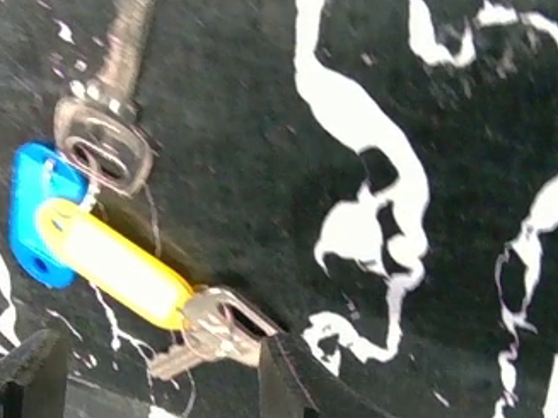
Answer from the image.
Q: After a quarter turn clockwise, is the yellow key @ (123, 270) below or above the silver key @ (224, 330)?
A: above
Q: In standard pixel coordinates, does the yellow key @ (123, 270) have a larger x-coordinate than the silver key @ (224, 330)?
A: no
